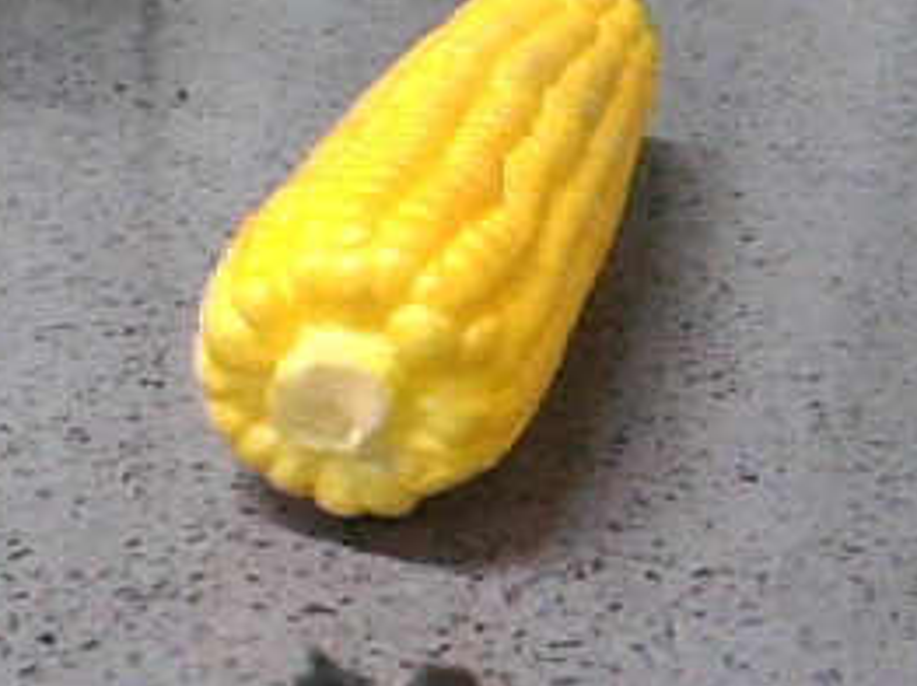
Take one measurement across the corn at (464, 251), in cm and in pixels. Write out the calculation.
Physical size ≈ 4.7 cm
Edges: (333, 131), (565, 344)
Apparent size = sqrt((565 - 333)^2 + (344 - 131)^2) = 315 px
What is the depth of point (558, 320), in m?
0.24
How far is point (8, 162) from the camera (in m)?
0.34
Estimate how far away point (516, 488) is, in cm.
25.5
